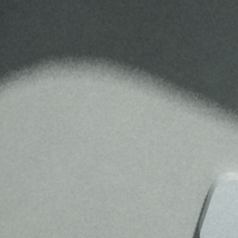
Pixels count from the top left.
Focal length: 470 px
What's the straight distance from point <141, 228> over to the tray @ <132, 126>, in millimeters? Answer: 34 mm.
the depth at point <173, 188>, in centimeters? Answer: 12.9 cm.
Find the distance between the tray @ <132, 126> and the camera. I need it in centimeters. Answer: 12.0 cm.
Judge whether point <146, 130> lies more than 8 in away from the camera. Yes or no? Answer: No.
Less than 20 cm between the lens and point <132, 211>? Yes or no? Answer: Yes.
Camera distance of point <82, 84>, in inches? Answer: 4.5 in.
